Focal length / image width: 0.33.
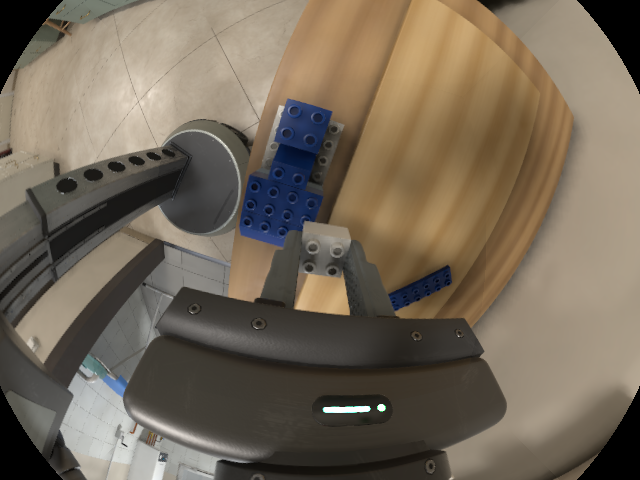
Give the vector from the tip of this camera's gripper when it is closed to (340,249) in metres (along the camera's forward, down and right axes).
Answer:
(-0.014, 0.001, 0.011)

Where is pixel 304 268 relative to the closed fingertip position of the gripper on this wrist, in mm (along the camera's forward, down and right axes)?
(-12, 14, -12)

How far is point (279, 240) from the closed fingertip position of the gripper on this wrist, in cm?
5.5

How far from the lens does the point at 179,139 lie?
0.671 metres

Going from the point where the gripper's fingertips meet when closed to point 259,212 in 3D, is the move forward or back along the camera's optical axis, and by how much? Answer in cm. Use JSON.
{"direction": "forward", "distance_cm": 2.2}

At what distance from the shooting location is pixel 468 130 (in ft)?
0.547

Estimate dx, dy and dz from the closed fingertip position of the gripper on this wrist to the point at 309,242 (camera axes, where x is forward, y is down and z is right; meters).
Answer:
(-0.020, -0.004, -0.009)

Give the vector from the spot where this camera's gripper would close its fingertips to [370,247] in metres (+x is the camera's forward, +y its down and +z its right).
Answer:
(0.077, 0.003, 0.054)

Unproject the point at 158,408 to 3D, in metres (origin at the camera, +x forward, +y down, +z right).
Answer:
(0.025, 0.036, -0.034)

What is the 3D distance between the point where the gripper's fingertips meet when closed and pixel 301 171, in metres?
0.061

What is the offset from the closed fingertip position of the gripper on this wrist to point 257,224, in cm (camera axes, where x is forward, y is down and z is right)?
(2.7, -1.9, -5.7)

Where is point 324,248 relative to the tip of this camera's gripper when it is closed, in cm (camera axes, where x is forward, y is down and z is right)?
(-1.4, 0.0, 0.1)

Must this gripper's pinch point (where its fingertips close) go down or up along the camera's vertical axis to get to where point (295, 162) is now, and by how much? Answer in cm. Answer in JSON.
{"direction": "up", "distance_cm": 6.6}

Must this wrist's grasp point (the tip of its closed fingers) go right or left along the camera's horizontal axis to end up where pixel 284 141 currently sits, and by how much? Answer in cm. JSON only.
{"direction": "left", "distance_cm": 2.6}

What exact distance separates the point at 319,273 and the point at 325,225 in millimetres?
34

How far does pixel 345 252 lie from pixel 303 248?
1.10 inches

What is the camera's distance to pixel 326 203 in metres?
0.218

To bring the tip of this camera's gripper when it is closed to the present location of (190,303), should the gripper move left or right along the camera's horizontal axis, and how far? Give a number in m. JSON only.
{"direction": "left", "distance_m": 0.042}

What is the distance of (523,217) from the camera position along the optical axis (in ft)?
0.741

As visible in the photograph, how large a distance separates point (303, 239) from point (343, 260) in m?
0.031
